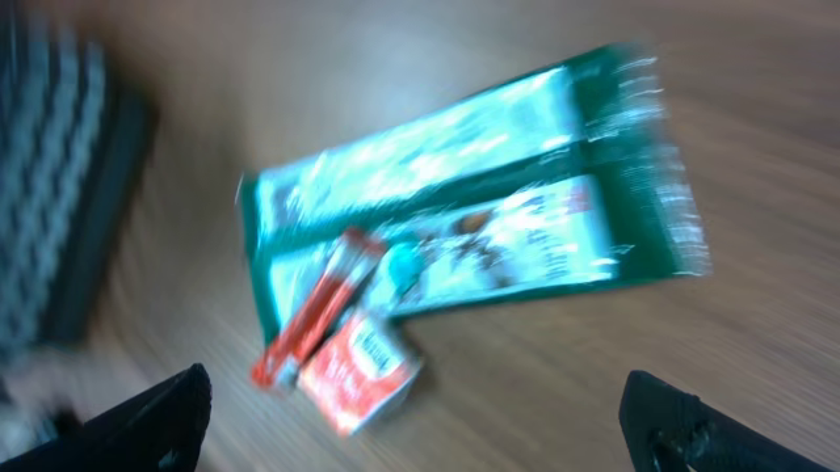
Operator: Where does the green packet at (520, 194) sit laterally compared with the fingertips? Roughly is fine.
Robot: right 0.06 m
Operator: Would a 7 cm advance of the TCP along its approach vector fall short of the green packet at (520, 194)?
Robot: yes
